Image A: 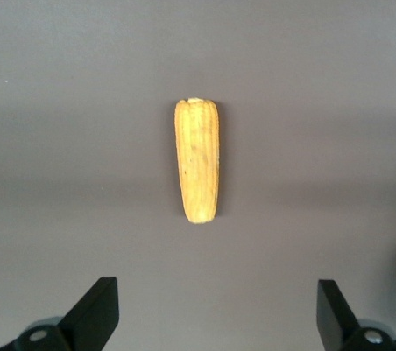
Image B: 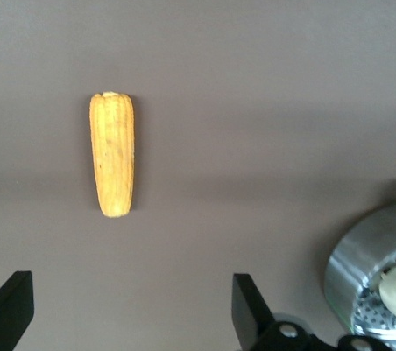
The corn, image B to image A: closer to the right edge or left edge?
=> right edge
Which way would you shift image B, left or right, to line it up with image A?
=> right
